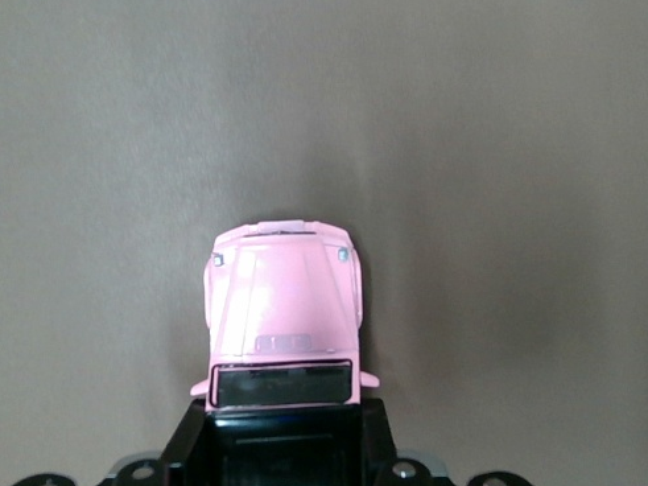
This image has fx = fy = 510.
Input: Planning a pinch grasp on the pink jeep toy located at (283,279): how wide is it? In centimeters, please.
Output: Looks like 4.8cm.
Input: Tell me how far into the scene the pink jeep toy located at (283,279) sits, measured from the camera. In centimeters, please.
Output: 15.6cm from the camera.
